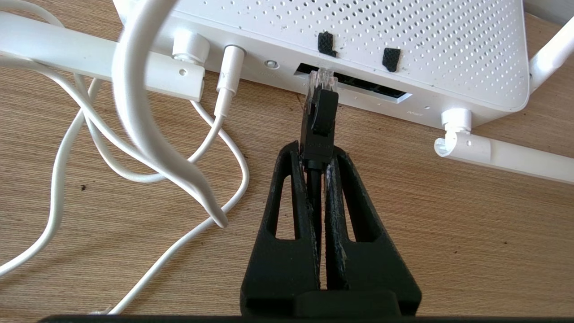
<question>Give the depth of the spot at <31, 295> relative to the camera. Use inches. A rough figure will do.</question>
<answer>4</answer>
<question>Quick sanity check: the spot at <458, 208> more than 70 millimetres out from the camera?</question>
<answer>yes</answer>
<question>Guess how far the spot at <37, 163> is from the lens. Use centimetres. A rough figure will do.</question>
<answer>12</answer>
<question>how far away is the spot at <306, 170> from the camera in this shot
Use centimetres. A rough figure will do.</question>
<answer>11</answer>
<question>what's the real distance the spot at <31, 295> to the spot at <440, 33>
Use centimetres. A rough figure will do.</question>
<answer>21</answer>
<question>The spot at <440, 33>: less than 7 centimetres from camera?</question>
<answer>no</answer>
